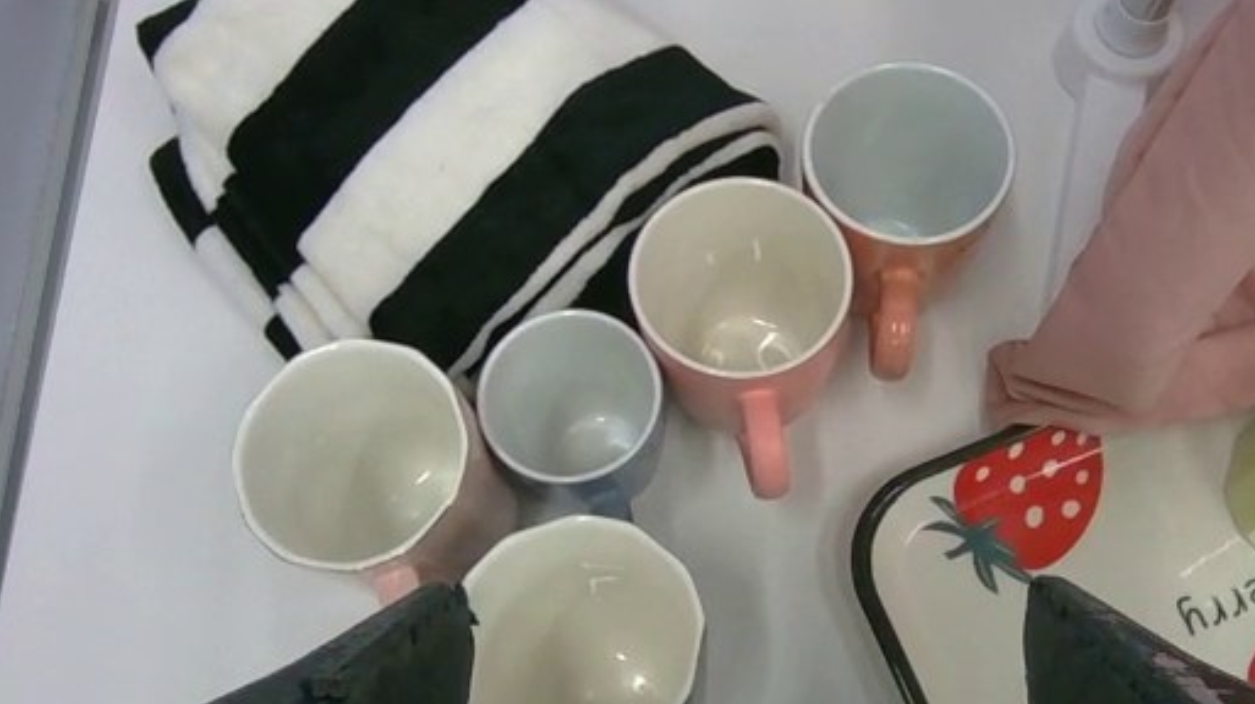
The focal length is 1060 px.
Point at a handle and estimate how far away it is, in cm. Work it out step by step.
Position in the image: (766, 463)
Edge pixels: (755, 389), (770, 498)
Size in the image = √((770 − 755)² + (498 − 389)²) = 110 px
Real size ≈ 4.0 cm
Distance = focal length × real size / size in the image = 1060 × 4.0 / 110 = 38.5 cm
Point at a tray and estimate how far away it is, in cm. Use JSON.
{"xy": [1133, 536], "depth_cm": 45.7}
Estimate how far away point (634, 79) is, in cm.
46.4
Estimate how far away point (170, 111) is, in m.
0.532
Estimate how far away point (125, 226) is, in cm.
51.3
